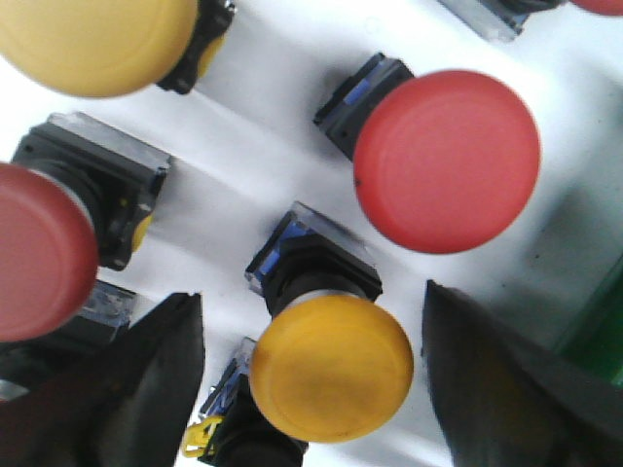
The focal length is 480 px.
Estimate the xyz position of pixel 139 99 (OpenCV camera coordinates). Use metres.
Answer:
(-0.057, -0.037, 0.159)

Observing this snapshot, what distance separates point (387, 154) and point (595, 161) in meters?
0.12

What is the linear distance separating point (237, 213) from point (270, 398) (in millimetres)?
79

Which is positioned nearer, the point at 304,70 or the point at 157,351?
the point at 157,351

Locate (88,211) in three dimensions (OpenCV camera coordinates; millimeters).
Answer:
(-51, 0, 109)

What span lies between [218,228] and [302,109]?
5.3 centimetres

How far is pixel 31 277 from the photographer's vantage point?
0.311ft

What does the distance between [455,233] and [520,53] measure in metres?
0.10

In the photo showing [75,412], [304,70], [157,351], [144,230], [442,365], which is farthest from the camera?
[304,70]

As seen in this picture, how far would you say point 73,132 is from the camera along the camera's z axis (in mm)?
137

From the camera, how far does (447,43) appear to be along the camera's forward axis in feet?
0.53

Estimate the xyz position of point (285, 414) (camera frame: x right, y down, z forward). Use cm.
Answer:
(-0.6, 4.7, 11.0)

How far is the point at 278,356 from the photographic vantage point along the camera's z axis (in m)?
0.11

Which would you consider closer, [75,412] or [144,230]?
[75,412]

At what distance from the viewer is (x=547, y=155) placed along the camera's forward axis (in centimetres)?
17.7

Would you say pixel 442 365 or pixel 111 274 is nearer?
pixel 442 365

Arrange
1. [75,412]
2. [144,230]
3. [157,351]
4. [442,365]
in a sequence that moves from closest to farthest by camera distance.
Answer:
[75,412] < [157,351] < [442,365] < [144,230]

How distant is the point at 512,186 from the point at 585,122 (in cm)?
10.0

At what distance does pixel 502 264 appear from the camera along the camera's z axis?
0.19m

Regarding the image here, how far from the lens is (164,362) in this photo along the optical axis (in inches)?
3.59

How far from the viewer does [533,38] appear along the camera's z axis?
164 mm

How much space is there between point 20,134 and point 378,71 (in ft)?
0.39

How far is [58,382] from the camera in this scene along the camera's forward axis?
0.07m
